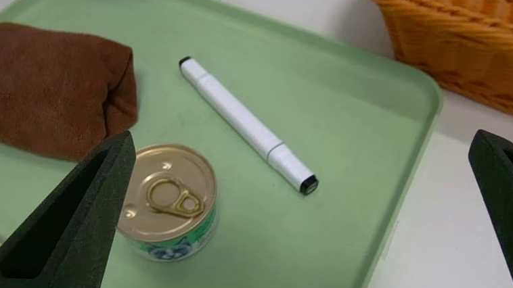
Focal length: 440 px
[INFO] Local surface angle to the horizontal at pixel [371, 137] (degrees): 0 degrees
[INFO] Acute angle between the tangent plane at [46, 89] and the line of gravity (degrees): 49 degrees
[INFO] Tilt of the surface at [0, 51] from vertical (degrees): 84 degrees
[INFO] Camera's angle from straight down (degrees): 37 degrees
